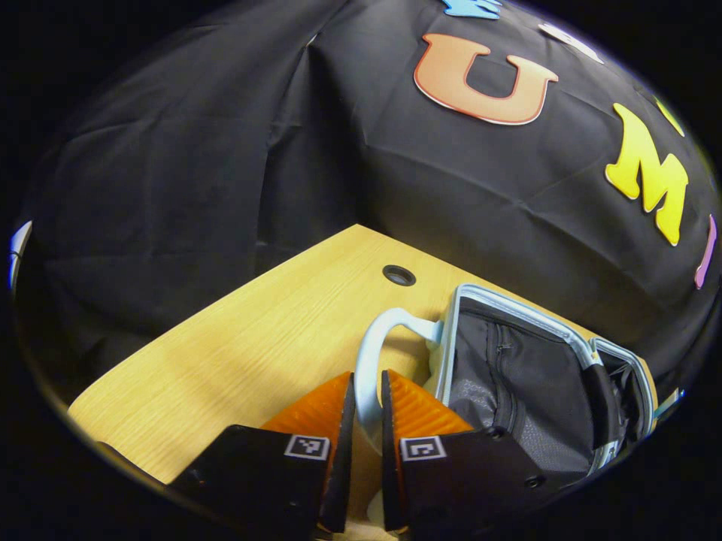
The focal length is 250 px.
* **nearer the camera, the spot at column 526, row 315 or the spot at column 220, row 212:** The spot at column 526, row 315
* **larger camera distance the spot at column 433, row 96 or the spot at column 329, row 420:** The spot at column 433, row 96
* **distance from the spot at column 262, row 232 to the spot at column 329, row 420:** 56.5 centimeters
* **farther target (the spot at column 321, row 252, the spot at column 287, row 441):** The spot at column 321, row 252
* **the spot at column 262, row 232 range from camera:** 56.5 centimeters
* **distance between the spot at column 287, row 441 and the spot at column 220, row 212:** 52.7 centimeters
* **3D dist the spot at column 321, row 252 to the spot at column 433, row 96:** 41.3 centimeters
